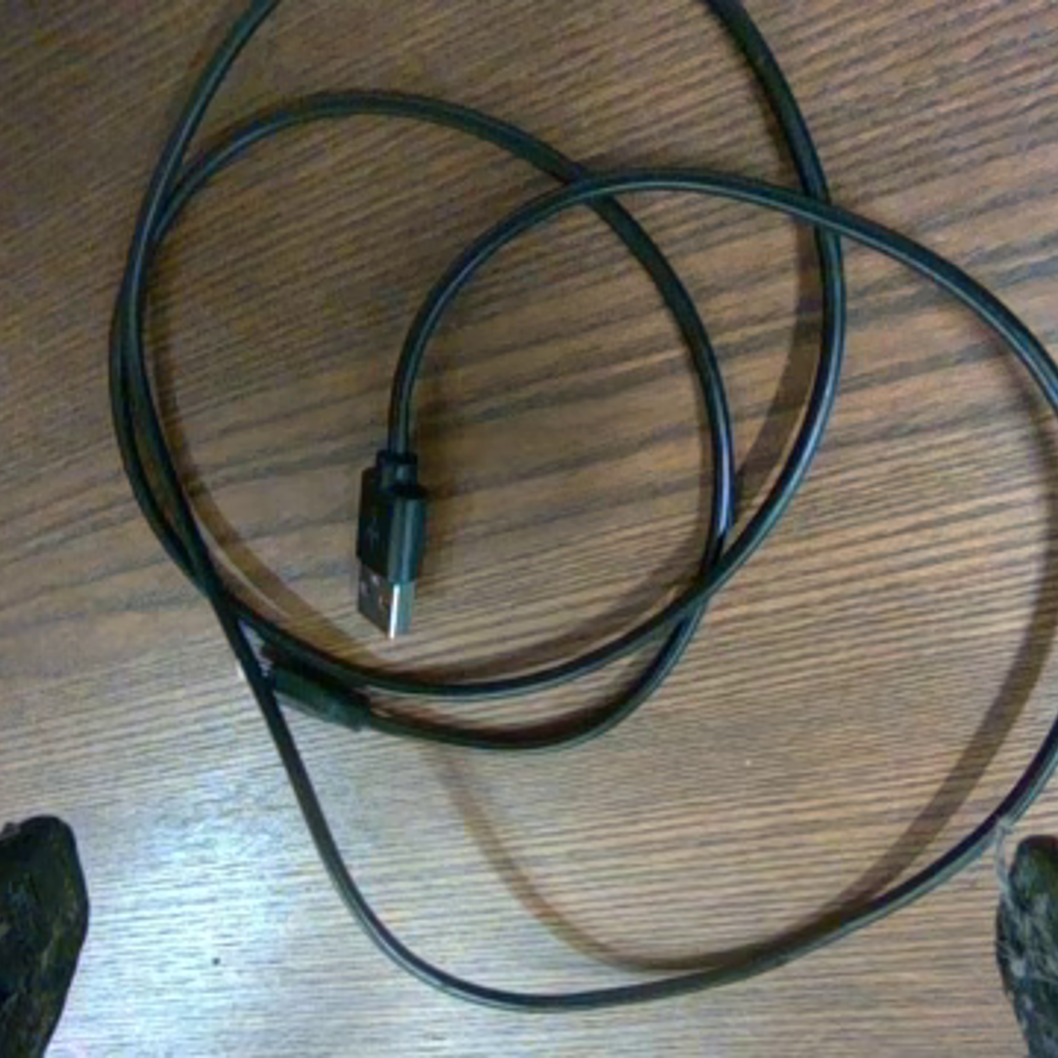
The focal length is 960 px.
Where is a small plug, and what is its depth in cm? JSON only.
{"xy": [392, 512], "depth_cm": 16.9}
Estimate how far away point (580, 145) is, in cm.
15.2
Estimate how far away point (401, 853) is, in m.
0.205
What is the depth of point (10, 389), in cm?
19.7
